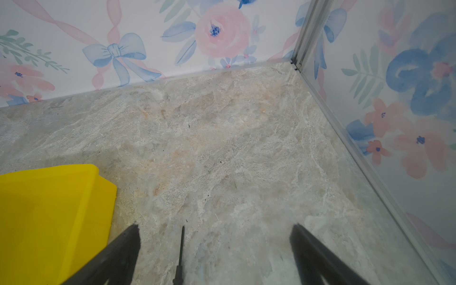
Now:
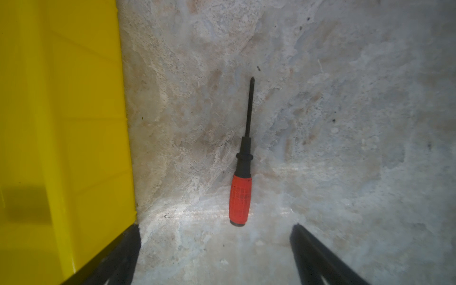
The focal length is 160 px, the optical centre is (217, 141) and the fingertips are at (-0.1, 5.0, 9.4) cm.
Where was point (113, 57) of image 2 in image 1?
[106, 222]
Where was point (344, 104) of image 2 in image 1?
[232, 237]
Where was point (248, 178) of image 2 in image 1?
out of view
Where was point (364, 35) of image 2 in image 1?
[233, 201]
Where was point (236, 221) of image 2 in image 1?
out of view
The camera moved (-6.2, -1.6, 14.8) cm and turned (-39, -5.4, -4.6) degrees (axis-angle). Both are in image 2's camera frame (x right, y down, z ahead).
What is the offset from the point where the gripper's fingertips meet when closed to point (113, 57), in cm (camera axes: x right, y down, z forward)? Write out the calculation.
In image 1: (106, 222)
Lens distortion: small, but non-square pixels can throw off triangulation
Depth ≈ 13.8 cm
Right of the camera ≈ -9.0 cm
Down from the camera ≈ -6.8 cm
From the fingertips = (right, down, depth) − fingertips = (-9.0, -6.8, 13.8) − (-0.1, 5.0, 9.4) = (-8.9, -11.8, 4.4) cm
If I closed now, would that point be between the fingertips? no
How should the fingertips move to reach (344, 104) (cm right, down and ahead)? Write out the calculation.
In image 1: (232, 237)
Lens distortion: small
Without the rotation = (232, 237) rotated by (39, 5.4, 4.6) degrees = (242, 120)
Parallax in x = 242 − 344 = -102 px
Pixels from centre = 242 − 217 = 25 px
Depth = (focal length × move right − pixels from centre × move ahead) ÷ parallax = (160 × (-6.2) − 25 × 14.8) ÷ (-102) = (-992 − 370) ÷ (-102) = -1362 ÷ (-102) = 13.4 cm
Right of the camera ≈ 10.7 cm
Down from the camera ≈ -2.9 cm
From the fingertips = (right, down, depth) − fingertips = (10.7, -2.9, 13.4) − (-0.1, 5.0, 9.4) = (10.8, -7.9, 4.0) cm
If I closed now, would that point be between the fingertips? no
